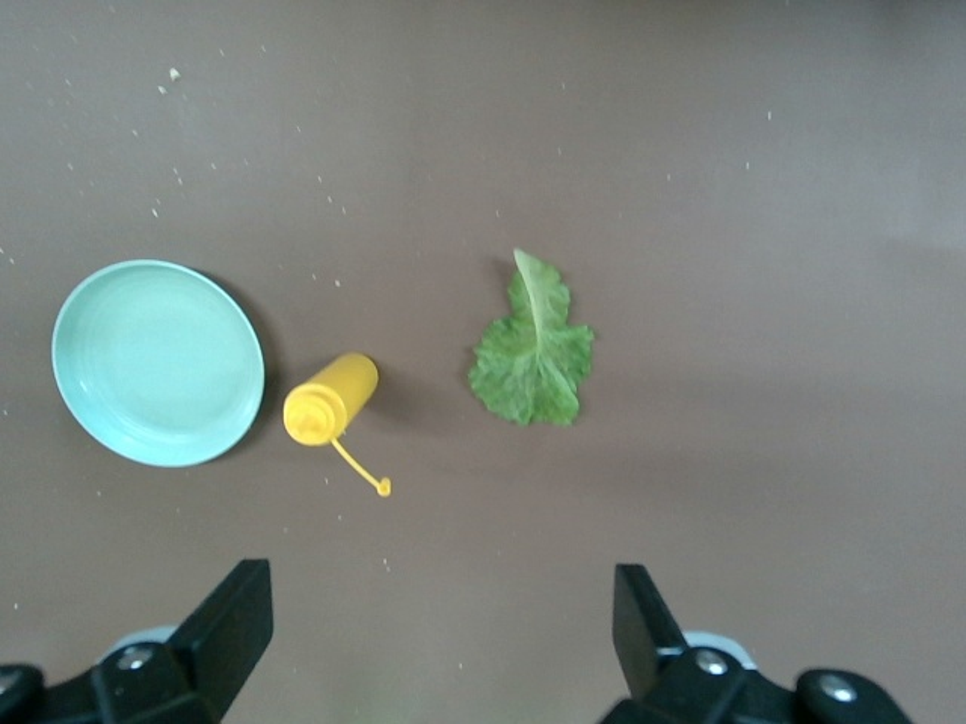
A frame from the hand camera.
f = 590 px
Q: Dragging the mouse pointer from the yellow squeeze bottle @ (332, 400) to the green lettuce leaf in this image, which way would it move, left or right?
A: Right
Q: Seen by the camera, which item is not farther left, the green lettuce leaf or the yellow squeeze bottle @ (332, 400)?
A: The green lettuce leaf
